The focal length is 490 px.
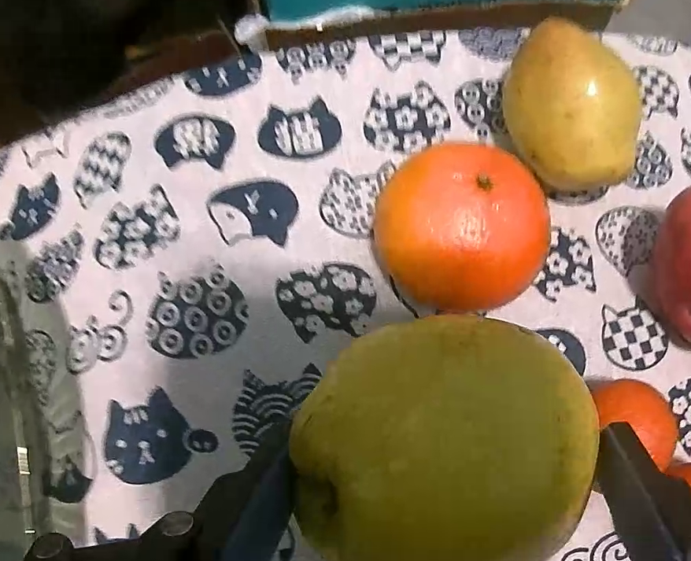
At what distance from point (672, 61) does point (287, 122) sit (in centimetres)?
23.6

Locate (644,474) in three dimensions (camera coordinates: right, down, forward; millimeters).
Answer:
(57, 39, 76)

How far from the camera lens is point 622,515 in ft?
0.256

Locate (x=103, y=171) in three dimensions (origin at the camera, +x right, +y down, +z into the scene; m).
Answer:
(-0.121, -0.052, 0.213)

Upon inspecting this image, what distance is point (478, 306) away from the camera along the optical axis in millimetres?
167

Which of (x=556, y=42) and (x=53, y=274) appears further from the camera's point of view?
(x=53, y=274)

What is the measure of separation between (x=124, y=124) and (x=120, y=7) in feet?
1.375

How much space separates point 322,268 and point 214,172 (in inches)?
2.68

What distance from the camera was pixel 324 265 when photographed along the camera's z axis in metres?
0.198

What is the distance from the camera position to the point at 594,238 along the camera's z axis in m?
0.209

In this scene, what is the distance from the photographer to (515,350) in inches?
3.64

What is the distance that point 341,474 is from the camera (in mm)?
87

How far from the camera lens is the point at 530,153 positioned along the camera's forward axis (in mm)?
195

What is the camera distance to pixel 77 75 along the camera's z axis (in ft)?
1.930

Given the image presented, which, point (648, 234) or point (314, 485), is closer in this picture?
point (314, 485)

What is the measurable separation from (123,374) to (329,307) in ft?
0.286

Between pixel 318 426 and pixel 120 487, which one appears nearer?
pixel 318 426
